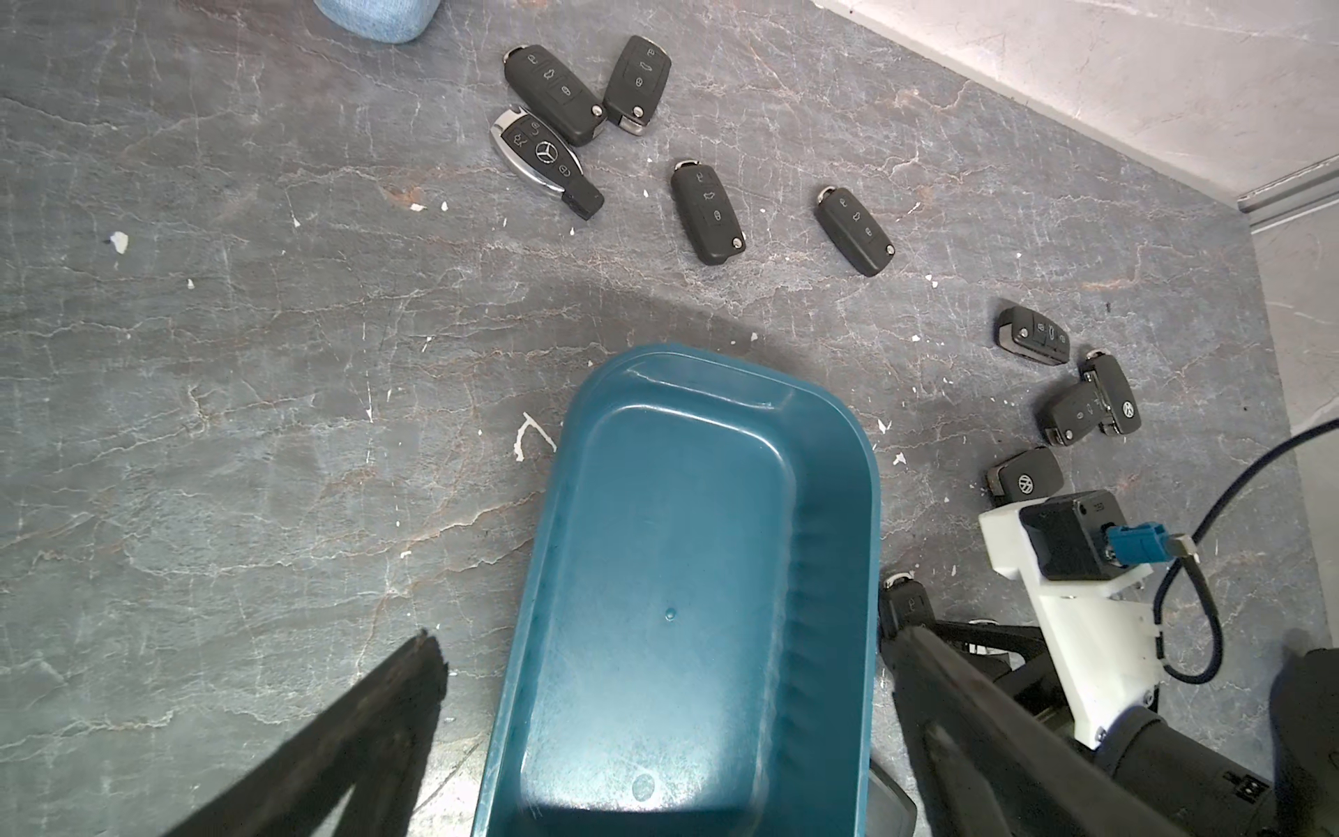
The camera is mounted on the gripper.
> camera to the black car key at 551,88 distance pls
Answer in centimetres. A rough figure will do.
29 centimetres or so.
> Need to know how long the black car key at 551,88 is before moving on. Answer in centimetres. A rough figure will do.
7 centimetres end to end.
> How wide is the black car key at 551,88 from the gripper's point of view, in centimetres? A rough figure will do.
Somewhere near 4 centimetres.
